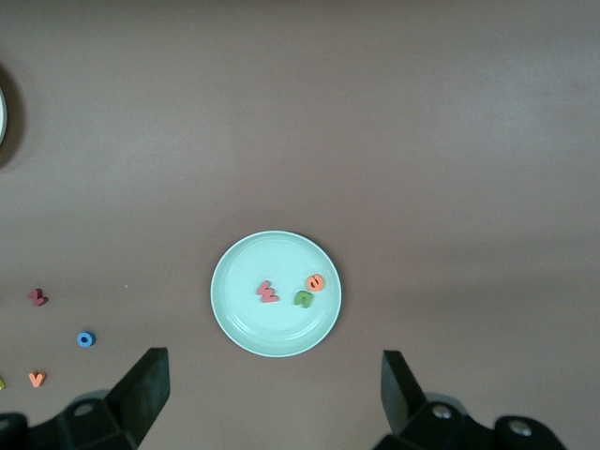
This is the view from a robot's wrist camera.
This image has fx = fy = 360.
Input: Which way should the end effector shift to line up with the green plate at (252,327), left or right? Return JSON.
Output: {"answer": "left"}
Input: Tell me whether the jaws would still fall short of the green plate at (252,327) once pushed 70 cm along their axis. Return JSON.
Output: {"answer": false}
